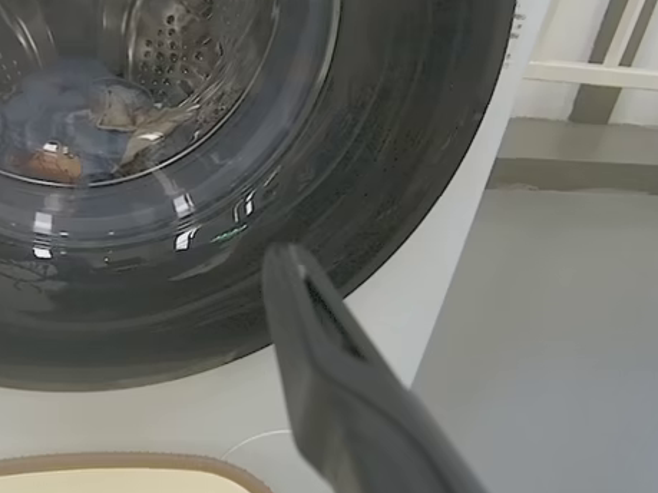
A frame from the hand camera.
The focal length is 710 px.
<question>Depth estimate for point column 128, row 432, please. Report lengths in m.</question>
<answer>0.54 metres</answer>
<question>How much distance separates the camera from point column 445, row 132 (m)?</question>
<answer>0.43 metres</answer>
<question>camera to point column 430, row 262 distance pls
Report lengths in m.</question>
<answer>0.54 metres</answer>
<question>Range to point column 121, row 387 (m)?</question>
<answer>0.45 metres</answer>
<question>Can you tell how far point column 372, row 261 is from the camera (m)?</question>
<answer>0.46 metres</answer>
